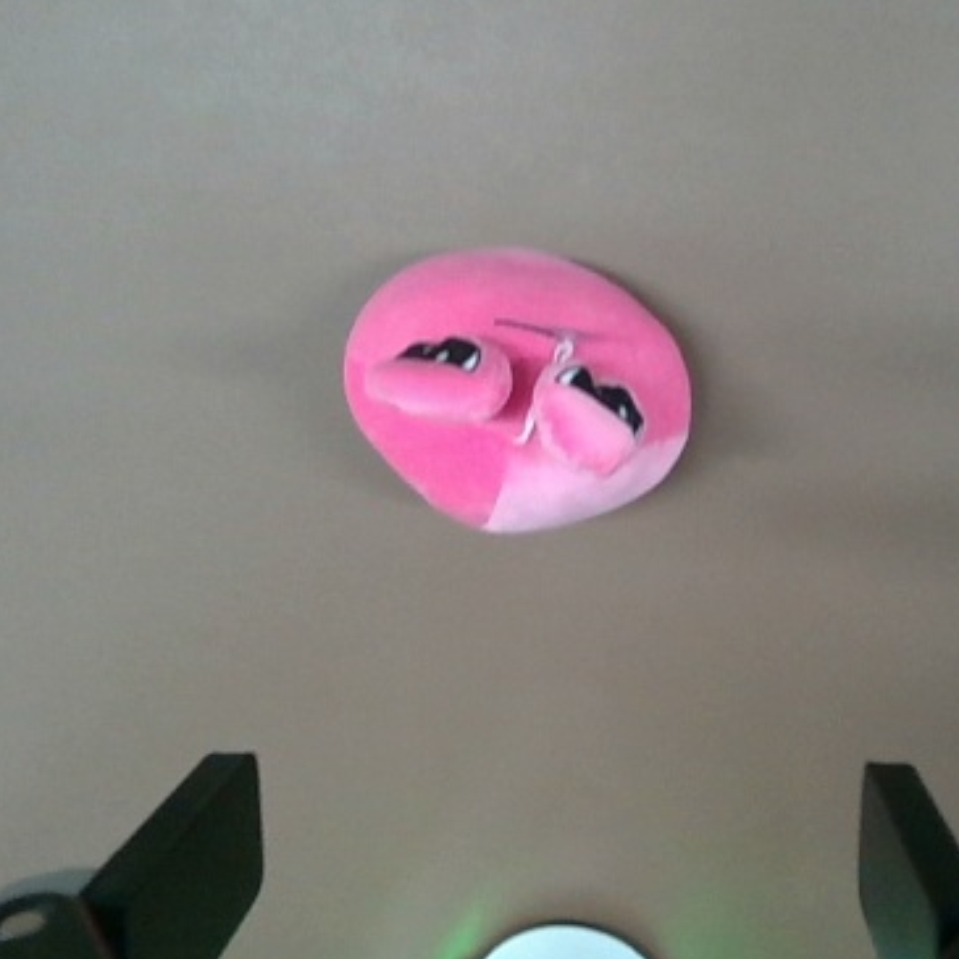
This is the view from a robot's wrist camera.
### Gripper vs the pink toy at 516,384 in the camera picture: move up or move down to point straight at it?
up

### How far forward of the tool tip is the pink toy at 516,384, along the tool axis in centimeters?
31cm

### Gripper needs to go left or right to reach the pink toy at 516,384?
left

